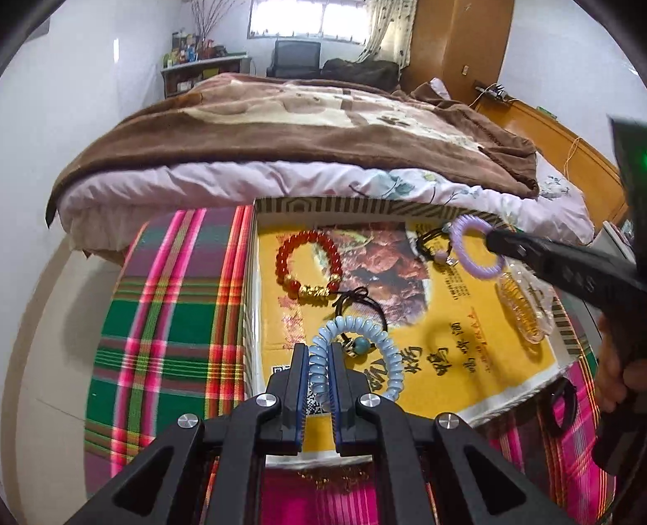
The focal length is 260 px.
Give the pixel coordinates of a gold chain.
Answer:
(334, 477)

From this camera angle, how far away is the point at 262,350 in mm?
170

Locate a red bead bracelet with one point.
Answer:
(308,263)

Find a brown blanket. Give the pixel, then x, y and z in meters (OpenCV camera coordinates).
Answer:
[302,118], at (-0.062, -0.451, 0.702)

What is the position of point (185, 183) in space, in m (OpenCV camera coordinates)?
(-0.251, -0.150, 0.406)

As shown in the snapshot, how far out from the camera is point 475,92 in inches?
55.98

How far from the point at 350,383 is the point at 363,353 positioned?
8.7 cm

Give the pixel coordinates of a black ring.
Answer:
(560,403)

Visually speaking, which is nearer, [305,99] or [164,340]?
[164,340]

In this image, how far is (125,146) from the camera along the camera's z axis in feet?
1.313

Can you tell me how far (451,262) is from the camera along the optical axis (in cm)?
25.4

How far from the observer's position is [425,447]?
0.192 feet

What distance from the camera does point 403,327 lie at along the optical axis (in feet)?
0.640

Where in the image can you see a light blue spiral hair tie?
(363, 350)

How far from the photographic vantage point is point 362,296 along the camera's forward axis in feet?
0.677

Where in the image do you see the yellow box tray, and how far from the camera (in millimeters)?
[447,391], 160 millimeters

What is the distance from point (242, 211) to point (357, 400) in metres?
0.253

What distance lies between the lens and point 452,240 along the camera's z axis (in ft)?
0.543

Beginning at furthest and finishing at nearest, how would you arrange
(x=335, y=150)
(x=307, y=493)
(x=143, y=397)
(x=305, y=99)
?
(x=305, y=99)
(x=335, y=150)
(x=143, y=397)
(x=307, y=493)

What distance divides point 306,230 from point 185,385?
177mm

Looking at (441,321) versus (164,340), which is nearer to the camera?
(164,340)

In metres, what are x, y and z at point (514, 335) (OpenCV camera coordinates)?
(0.197, 0.070, 0.201)

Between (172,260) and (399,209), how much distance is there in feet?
0.815
